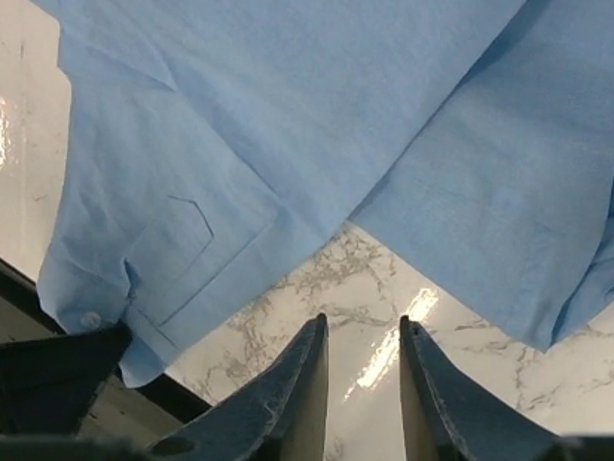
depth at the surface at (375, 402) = 11.9 inches
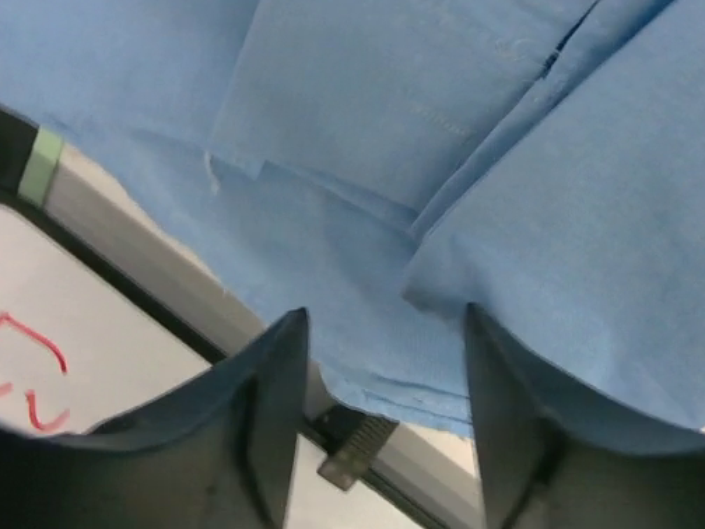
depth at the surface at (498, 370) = 4.0 inches
